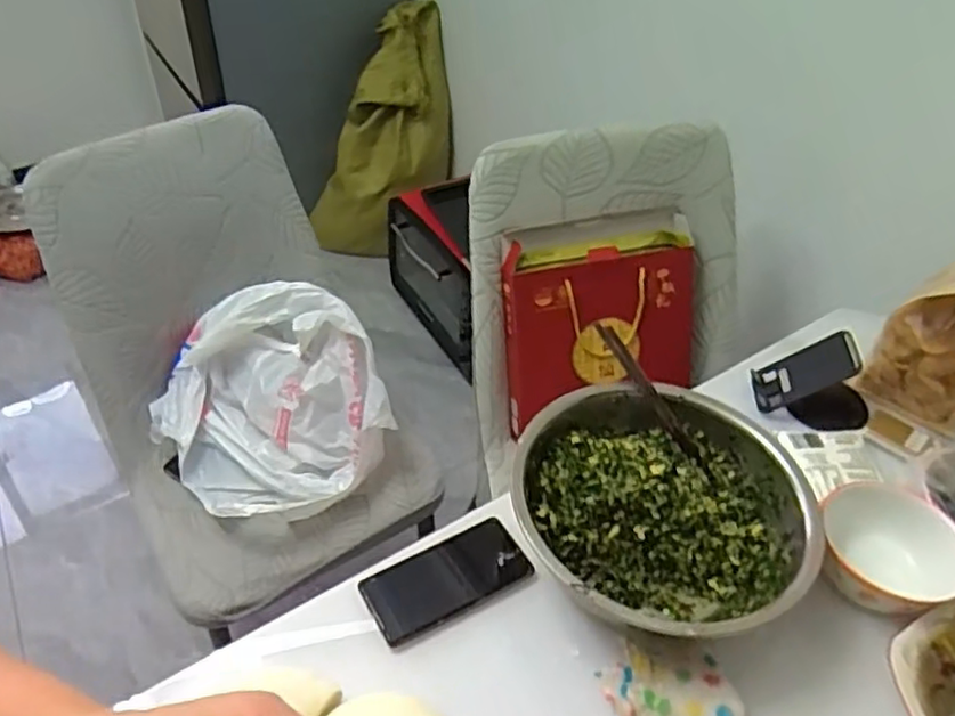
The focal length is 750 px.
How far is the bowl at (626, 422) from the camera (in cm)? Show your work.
Opposite edges: (514, 511), (819, 511)
True size ≈ 28.9 cm
Size in the image = 819 − 514 = 305 px
Distance = focal length × true size / size in the image = 750 × 28.9 / 305 = 71.1 cm
